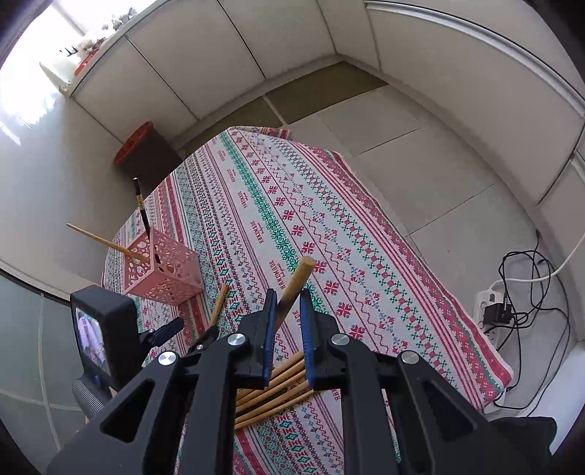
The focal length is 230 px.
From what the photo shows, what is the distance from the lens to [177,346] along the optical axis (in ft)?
0.94

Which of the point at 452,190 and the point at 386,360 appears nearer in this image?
the point at 386,360

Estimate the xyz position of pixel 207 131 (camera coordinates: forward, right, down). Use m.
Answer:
(1.041, -0.429, -0.586)

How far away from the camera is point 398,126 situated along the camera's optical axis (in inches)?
24.32

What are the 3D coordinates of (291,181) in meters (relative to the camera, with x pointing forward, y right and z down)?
(0.326, 0.005, -0.089)

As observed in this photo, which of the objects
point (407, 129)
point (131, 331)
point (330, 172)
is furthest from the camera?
point (407, 129)

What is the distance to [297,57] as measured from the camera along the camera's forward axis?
2.755 feet

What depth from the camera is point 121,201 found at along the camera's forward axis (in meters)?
0.78

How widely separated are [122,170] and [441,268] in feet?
4.05

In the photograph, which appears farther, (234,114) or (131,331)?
(234,114)

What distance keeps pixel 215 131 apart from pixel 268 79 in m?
0.38

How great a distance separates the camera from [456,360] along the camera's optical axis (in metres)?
0.15

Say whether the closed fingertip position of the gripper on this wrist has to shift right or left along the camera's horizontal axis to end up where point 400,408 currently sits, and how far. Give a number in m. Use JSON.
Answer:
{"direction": "right", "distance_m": 0.033}

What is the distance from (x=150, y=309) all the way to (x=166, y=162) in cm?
78.7

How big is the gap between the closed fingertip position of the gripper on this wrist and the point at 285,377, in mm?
141

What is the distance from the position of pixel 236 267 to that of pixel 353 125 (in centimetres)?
65.3

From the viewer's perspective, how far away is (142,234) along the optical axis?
26.1 centimetres

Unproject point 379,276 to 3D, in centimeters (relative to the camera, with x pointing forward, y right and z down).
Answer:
(22.6, 9.7, 3.7)

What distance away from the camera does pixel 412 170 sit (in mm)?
541

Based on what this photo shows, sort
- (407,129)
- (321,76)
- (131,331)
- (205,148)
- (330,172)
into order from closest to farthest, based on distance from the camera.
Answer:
(131,331)
(330,172)
(205,148)
(407,129)
(321,76)

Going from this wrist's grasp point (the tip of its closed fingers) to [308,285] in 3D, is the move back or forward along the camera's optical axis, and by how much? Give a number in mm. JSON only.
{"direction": "forward", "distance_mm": 125}

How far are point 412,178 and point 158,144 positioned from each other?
98.1cm

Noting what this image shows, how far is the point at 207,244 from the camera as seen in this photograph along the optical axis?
34.0 centimetres

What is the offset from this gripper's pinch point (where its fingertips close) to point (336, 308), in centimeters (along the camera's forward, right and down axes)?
(10.2, 5.0, 3.5)

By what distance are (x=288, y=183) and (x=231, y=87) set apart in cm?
92.1

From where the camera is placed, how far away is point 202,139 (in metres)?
1.03

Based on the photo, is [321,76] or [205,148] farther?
[321,76]
